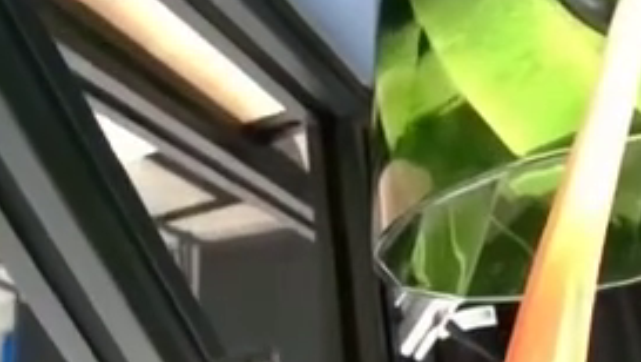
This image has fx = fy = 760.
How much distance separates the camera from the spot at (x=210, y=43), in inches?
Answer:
~10.0 in.
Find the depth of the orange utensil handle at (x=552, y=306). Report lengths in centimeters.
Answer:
~11.0 cm.
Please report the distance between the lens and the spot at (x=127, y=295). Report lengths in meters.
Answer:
~0.150 m.
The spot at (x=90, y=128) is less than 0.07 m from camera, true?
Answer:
No.
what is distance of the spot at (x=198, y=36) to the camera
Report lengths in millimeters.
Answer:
~271 mm.
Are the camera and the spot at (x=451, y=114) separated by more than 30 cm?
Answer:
No.
